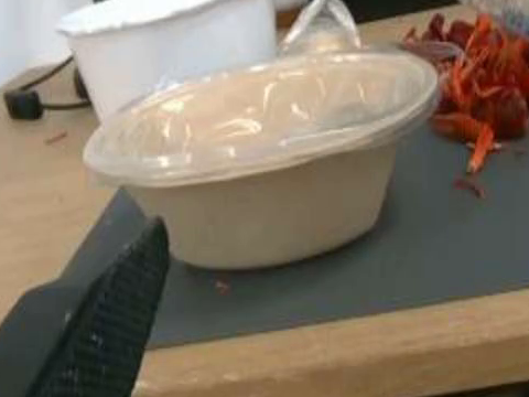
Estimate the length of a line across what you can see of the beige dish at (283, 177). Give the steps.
Physical span ≈ 13.5 cm
Edges: (241, 67), (313, 255)
Span in the image = √((313 − 241)² + (255 − 67)²) = 201 px
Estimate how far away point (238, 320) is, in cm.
28.5
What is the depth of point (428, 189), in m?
0.359
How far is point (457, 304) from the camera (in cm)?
26.5
